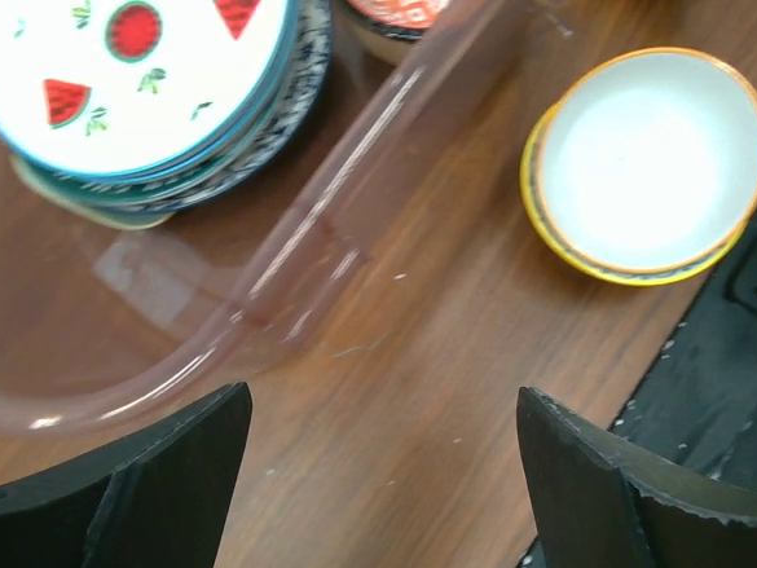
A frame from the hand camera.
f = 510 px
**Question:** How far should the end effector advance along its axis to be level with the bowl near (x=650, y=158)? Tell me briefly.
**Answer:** The gripper's remaining advance to be level with the bowl near (x=650, y=158) is 16.8 cm.

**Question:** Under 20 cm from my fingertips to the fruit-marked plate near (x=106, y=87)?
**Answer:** no

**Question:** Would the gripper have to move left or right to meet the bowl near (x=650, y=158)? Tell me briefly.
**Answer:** The bowl near (x=650, y=158) is positioned to the gripper's right.

